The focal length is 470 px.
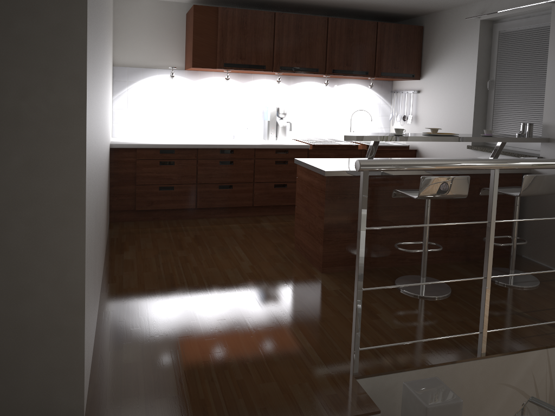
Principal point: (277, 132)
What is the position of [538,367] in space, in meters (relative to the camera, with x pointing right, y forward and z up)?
(1.45, 2.63, -1.31)

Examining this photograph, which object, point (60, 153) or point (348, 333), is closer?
point (60, 153)

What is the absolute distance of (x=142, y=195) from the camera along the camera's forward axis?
480 cm

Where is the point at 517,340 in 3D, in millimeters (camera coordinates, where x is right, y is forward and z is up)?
(1361, 2687, -1183)

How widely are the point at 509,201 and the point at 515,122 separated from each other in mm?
825

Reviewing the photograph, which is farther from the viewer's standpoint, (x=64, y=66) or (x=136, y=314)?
(x=136, y=314)

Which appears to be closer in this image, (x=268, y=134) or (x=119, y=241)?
(x=119, y=241)

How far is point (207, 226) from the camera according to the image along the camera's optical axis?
15.6 feet

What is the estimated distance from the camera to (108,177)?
4.41 m

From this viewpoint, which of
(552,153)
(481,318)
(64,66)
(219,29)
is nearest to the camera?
(64,66)

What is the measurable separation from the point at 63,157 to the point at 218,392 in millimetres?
1242

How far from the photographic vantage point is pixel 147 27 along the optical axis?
5.30 metres

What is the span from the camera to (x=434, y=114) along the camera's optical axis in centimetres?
542

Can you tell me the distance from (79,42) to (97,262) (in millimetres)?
1493

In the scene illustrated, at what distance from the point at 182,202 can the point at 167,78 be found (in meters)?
1.44

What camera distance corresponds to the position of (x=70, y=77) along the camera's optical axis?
1787 millimetres

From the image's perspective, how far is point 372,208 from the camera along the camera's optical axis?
369 cm

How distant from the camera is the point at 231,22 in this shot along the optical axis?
4.93m

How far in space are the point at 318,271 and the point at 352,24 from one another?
2.89 metres

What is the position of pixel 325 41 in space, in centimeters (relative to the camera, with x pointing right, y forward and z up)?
(53, 526, 100)

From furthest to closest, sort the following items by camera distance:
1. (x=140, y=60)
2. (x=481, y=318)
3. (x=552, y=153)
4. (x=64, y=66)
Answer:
(x=140, y=60) → (x=552, y=153) → (x=481, y=318) → (x=64, y=66)

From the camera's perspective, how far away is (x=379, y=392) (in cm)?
233

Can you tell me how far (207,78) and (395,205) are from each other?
277 cm
